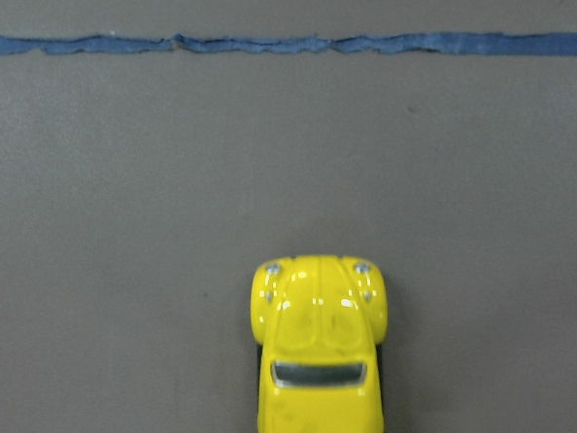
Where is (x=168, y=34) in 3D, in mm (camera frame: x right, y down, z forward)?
(-51, -78, 194)

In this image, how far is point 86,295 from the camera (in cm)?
18.4

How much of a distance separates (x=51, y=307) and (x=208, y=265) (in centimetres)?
6.7

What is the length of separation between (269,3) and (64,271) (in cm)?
14.1

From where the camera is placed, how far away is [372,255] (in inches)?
6.96

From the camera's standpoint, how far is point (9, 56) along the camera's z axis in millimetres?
198

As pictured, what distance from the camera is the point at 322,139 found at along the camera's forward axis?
0.602ft

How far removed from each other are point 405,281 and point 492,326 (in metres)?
0.036

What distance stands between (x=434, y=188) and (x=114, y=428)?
0.157m

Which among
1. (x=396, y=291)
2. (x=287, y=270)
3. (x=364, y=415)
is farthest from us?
(x=396, y=291)

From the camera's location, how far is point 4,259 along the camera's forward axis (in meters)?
0.188

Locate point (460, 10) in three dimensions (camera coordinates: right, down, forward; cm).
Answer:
(7.1, -8.5, 18.5)

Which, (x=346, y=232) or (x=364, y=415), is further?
(x=346, y=232)

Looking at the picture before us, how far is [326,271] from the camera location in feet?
0.492

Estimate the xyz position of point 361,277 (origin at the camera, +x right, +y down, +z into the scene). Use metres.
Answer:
(0.025, 0.020, 0.151)

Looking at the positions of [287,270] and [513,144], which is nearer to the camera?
[287,270]

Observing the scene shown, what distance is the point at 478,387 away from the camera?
0.552 feet

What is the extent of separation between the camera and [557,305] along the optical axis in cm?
16.9

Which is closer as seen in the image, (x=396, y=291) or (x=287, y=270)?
(x=287, y=270)

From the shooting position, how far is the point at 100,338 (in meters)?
0.181

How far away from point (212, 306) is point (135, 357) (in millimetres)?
37

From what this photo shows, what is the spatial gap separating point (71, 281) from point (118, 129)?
6.6 centimetres

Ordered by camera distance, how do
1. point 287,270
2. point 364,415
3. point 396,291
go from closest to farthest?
1. point 364,415
2. point 287,270
3. point 396,291
